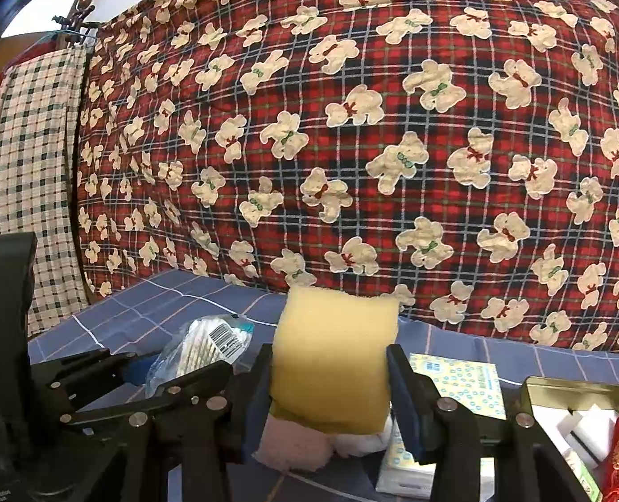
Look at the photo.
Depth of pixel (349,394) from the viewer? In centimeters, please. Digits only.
10.1
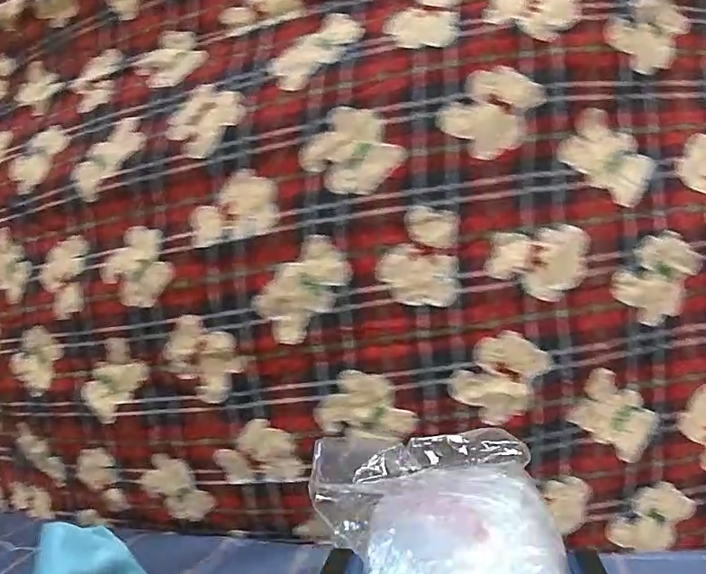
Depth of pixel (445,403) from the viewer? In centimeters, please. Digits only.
42.1
